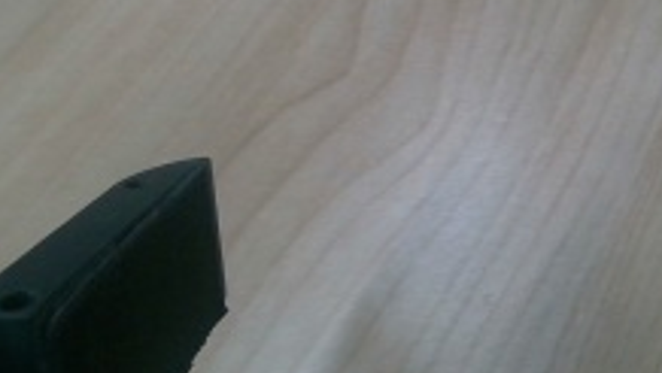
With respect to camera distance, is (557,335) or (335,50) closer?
(557,335)

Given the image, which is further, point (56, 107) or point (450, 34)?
point (56, 107)

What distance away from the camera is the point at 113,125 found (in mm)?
174

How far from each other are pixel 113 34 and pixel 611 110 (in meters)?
0.130

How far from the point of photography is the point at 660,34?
144 millimetres

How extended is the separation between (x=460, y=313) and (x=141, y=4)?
11.9 centimetres

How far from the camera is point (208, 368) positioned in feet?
0.482

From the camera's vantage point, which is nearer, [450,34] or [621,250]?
[621,250]

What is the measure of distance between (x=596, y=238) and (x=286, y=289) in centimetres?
6.7

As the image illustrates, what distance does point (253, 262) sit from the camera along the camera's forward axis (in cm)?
15.2

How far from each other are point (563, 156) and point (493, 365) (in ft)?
0.156

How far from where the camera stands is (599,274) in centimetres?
13.1

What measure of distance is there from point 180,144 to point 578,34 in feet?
0.326

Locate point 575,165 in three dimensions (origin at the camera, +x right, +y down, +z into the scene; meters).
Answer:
(0.054, -0.005, 0.139)

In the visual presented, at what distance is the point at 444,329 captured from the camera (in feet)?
0.447

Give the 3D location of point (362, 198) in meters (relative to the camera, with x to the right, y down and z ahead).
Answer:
(0.008, 0.003, 0.150)

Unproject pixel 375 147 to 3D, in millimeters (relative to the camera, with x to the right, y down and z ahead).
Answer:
(11, -9, 154)

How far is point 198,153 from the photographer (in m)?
0.165

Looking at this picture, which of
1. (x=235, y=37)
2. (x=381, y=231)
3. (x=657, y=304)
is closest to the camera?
(x=657, y=304)

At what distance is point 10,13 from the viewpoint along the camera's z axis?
0.642ft

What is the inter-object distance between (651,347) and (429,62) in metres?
0.081

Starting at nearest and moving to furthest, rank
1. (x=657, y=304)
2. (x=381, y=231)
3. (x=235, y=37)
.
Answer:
(x=657, y=304), (x=381, y=231), (x=235, y=37)

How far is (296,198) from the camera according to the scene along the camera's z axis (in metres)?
0.155
